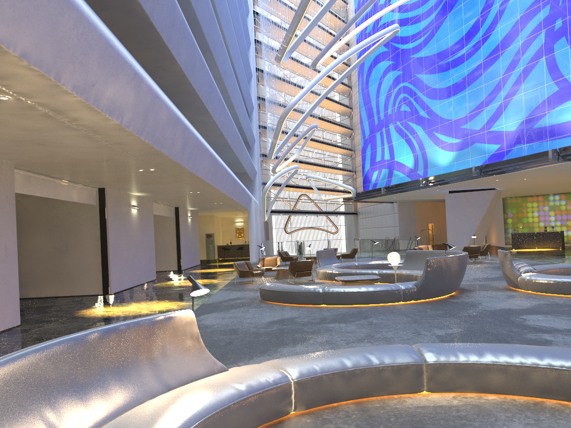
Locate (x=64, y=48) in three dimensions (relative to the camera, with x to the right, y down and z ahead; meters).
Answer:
(-2.40, -1.98, 5.37)

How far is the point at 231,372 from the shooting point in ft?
14.6

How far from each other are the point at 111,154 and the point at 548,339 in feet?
27.9

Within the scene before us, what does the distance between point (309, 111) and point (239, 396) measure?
2576cm

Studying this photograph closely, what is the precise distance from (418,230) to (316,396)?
43.8 meters

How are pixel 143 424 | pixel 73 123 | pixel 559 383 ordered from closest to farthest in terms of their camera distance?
pixel 143 424 → pixel 559 383 → pixel 73 123

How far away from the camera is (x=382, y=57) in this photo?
123ft

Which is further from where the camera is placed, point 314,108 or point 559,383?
point 314,108

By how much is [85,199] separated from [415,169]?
2430cm

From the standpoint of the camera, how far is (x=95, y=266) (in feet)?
52.0

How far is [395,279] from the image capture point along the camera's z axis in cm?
1468

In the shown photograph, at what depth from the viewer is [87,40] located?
5.73m

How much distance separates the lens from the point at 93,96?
21.1 ft

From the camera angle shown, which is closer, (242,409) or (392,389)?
(242,409)

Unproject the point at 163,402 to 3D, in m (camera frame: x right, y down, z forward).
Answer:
(-0.91, 1.29, 3.70)

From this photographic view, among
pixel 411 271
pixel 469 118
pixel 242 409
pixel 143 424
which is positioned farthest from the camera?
pixel 469 118

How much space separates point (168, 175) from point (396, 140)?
25.7 metres

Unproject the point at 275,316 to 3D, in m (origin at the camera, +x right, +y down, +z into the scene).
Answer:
(-0.20, 1.74, 10.04)

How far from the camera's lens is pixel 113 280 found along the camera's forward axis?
52.7ft

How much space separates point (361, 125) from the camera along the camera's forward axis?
136ft

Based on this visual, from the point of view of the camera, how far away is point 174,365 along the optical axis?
14.1 ft

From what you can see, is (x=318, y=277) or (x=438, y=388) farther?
(x=318, y=277)

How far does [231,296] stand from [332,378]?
9336 mm
